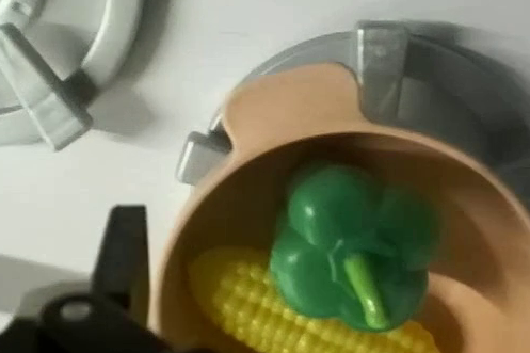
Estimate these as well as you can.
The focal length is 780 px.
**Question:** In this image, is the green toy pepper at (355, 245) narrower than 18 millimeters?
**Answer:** Nope.

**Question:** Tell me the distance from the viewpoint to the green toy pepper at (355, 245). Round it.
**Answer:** About 0.21 meters.

